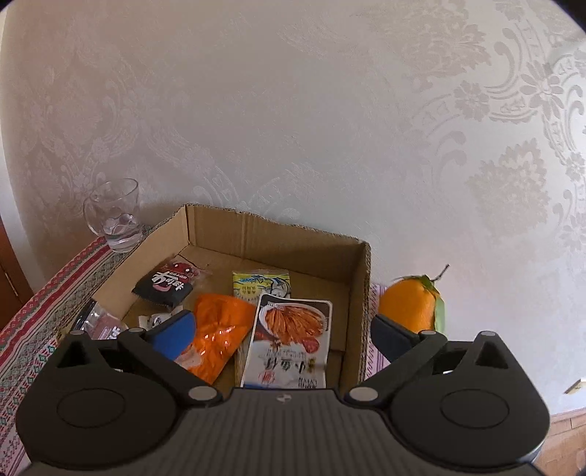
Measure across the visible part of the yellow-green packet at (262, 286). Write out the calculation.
True size ≈ 6.5 cm
Edge pixels: (233, 289), (290, 284)
Size in the image = √((290 − 233)² + (289 − 284)²) = 57 px
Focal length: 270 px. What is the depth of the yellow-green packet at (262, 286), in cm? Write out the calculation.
Depth = focal length × true size / size in the image = 270 × 6.5 / 57 = 30.8 cm
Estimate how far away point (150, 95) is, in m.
0.294
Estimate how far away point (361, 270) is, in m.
0.303
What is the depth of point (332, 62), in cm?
23.5
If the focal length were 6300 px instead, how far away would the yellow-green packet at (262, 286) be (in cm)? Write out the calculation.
Depth = focal length × true size / size in the image = 6300 × 6.5 / 57 = 718.4 cm
